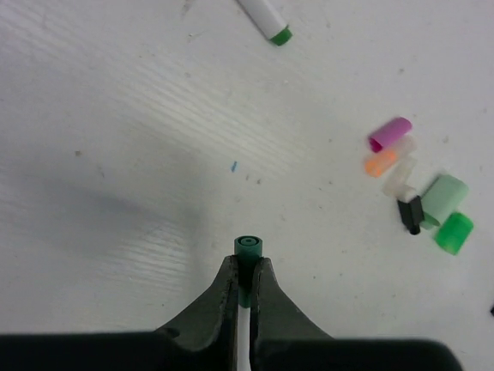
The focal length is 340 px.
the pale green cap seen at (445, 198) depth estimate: 260 millimetres.
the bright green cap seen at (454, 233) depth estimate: 285 millimetres.
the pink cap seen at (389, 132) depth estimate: 227 millimetres.
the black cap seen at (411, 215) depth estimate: 253 millimetres.
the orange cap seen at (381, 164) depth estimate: 230 millimetres.
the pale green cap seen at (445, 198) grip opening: 27 millimetres.
